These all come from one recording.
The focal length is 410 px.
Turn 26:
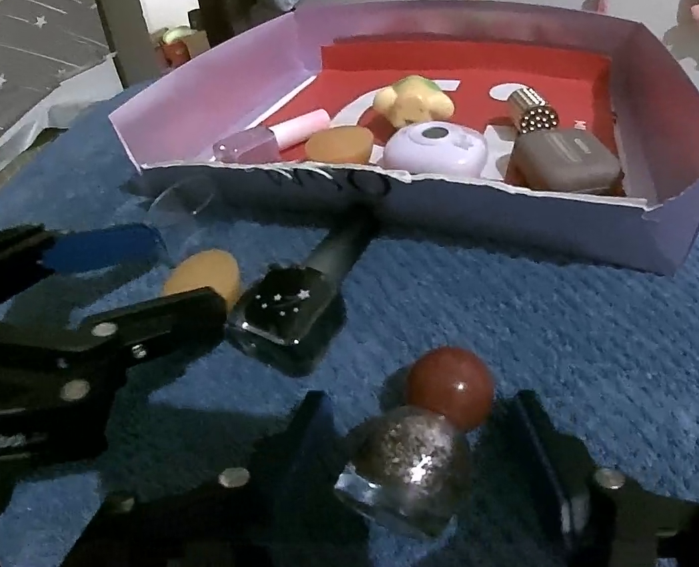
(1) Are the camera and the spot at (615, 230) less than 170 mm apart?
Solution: yes
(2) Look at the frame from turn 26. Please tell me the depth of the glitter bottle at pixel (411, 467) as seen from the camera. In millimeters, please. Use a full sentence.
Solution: The glitter bottle at pixel (411, 467) appears at a camera distance of 83 mm.
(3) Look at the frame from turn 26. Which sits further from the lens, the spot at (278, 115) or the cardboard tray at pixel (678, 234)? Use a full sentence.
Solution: Comparing how far the cardboard tray at pixel (678, 234) and the spot at (278, 115) are from the camera, the farther is the spot at (278, 115).
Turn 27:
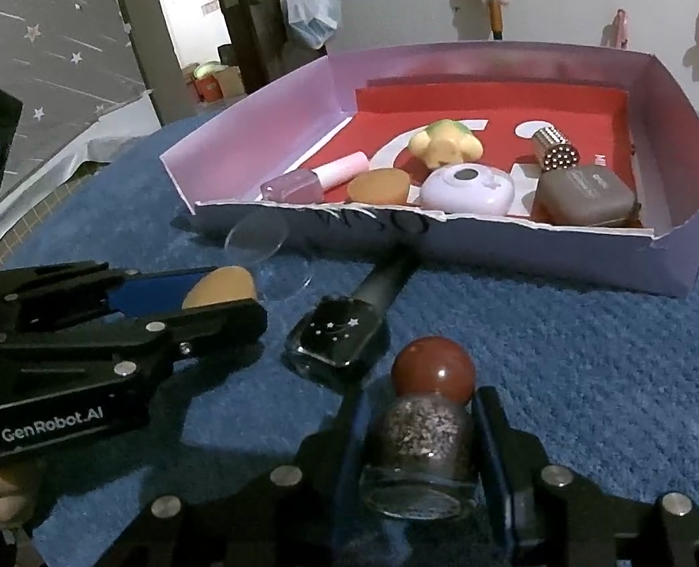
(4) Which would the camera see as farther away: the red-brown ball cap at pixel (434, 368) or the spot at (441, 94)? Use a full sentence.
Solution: Looking at the red-brown ball cap at pixel (434, 368) and the spot at (441, 94), the one further back is the spot at (441, 94).
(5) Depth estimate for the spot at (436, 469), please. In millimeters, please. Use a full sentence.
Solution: As far as I can tell, the spot at (436, 469) is 87 mm from the camera.
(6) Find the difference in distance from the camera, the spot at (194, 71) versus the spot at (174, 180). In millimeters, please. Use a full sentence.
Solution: Compared with the spot at (174, 180), the spot at (194, 71) is farther from the lens by 3707 mm.
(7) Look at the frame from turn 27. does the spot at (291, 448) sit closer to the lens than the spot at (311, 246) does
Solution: yes
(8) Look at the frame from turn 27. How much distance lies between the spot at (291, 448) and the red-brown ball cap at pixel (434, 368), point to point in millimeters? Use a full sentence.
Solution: The 3D distance between the spot at (291, 448) and the red-brown ball cap at pixel (434, 368) comes to 72 mm.
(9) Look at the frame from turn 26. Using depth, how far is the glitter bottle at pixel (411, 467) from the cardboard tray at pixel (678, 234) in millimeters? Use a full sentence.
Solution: distance from the glitter bottle at pixel (411, 467) to the cardboard tray at pixel (678, 234) is roughly 131 mm
